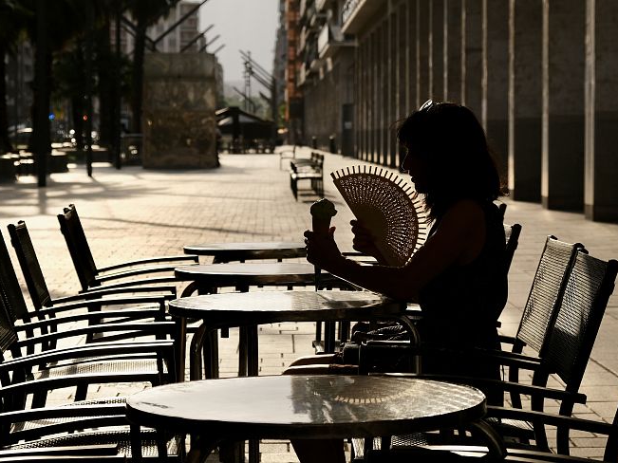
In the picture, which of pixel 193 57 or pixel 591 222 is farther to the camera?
pixel 193 57

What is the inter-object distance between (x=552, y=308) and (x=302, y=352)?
378cm

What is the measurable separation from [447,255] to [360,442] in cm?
70

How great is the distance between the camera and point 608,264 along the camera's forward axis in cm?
430

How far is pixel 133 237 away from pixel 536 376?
44.3 ft

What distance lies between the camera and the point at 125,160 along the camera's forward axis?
192ft

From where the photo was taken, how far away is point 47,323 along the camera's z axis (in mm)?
5938

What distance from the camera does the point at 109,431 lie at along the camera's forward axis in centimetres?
465

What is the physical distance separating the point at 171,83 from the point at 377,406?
4933 centimetres

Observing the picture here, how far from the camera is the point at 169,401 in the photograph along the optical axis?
316 cm

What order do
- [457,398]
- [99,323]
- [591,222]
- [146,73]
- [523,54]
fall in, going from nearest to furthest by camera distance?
[457,398] → [99,323] → [591,222] → [523,54] → [146,73]

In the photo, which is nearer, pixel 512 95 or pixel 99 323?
pixel 99 323

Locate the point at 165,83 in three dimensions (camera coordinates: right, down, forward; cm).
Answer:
(-551, -567, 5172)

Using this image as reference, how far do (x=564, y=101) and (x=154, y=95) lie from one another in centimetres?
2907

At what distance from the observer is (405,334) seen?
5.36 metres

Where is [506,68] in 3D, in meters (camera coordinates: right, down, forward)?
(4.64, -3.83, 31.46)

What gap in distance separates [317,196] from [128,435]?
2423 cm

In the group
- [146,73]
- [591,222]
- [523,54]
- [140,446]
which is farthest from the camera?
[146,73]

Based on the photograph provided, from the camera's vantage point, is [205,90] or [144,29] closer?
[205,90]

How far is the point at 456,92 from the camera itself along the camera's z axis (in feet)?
128

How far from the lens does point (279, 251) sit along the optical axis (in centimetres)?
726

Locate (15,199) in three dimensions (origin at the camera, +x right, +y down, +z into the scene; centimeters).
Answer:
(-623, -68, 2865)

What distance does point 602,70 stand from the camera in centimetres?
2129
